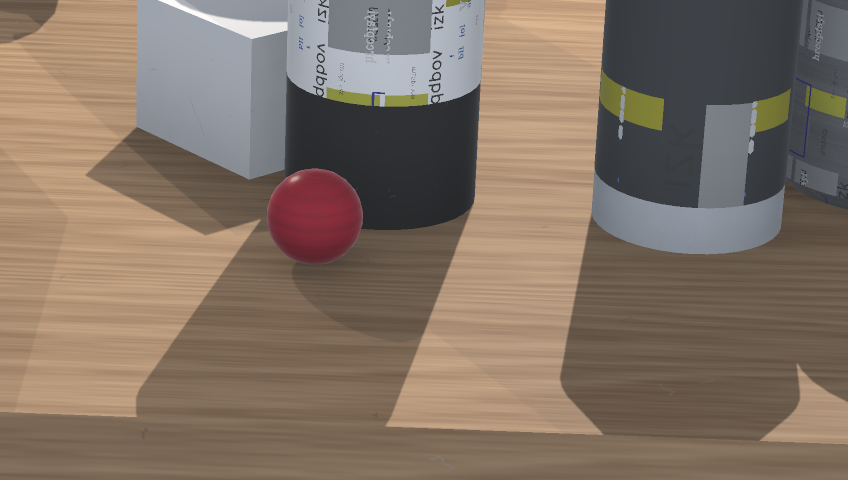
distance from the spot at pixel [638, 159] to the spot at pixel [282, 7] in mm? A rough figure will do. about 134 mm
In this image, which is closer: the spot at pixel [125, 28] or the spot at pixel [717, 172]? the spot at pixel [717, 172]
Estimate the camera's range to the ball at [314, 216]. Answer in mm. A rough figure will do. about 799 mm
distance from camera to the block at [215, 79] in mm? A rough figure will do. about 878 mm
